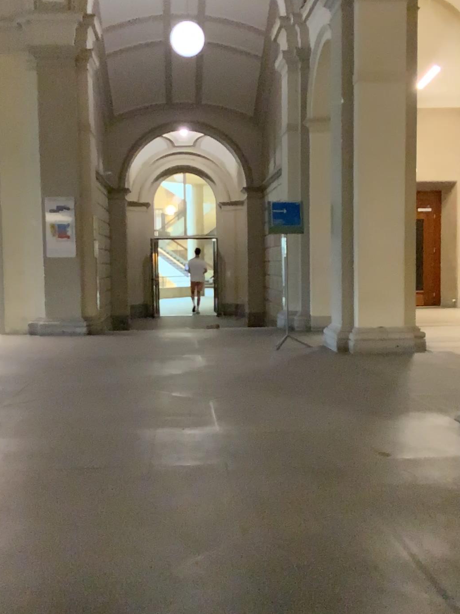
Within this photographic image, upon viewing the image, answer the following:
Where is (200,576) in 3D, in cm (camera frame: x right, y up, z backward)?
(-10, -92, -244)

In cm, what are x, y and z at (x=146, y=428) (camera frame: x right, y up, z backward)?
(-53, -77, -452)

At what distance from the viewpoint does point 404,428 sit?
443 centimetres

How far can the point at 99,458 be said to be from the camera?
152 inches

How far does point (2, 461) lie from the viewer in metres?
3.81

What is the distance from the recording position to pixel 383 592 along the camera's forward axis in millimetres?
2300

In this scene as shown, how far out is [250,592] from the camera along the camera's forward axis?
7.58 ft

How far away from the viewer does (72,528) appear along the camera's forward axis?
288 cm

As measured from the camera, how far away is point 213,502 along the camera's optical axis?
317 centimetres

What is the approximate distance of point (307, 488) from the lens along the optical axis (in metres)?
3.33

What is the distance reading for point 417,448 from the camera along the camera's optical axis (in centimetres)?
399
